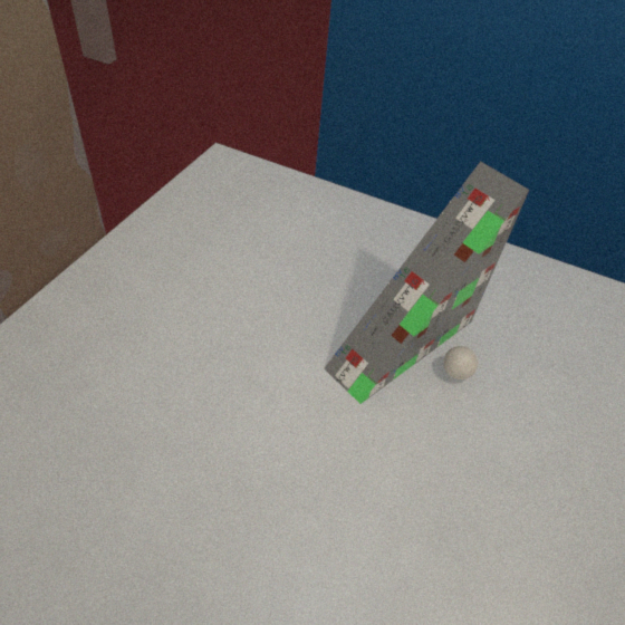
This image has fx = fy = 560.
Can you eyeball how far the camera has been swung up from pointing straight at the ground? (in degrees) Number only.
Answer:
42
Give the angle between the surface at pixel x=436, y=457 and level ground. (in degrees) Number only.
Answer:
0
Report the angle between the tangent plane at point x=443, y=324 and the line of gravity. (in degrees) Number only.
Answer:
0
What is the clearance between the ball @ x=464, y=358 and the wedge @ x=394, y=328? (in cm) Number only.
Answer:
1.3
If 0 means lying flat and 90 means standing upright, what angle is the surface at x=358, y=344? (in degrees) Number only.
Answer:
46
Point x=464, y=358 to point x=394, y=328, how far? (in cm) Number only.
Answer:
6.0
